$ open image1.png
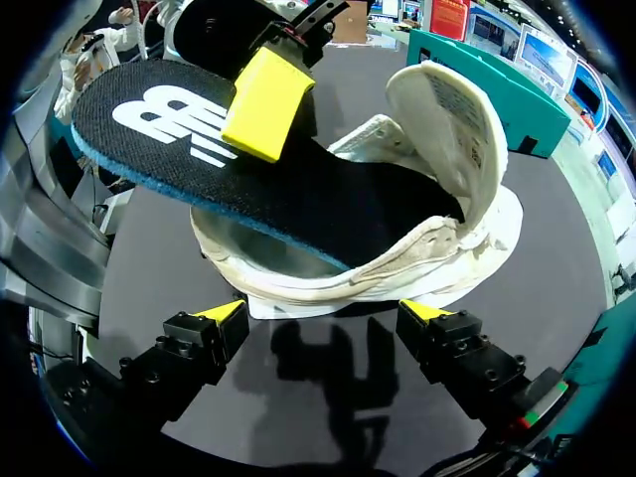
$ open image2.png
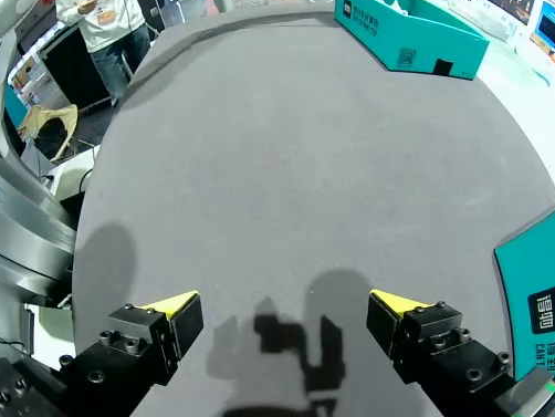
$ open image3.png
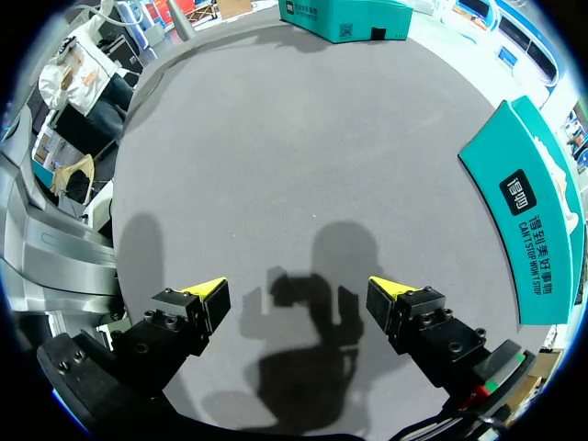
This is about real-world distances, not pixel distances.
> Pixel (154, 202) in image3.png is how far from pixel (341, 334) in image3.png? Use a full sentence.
Measured point to point, pixel (341, 334) in image3.png and pixel (154, 202) in image3.png are 32.7 cm apart.
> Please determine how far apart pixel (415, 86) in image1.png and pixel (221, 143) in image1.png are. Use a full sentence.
From pixel (415, 86) in image1.png to pixel (221, 143) in image1.png it is 8.3 cm.
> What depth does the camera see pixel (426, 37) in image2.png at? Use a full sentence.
The depth at pixel (426, 37) in image2.png is 30.8 cm.
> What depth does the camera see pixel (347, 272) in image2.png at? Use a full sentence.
The picture puts pixel (347, 272) in image2.png at a depth of 23.3 cm.
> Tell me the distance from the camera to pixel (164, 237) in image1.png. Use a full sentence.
Pixel (164, 237) in image1.png is at a depth of 21.5 cm.
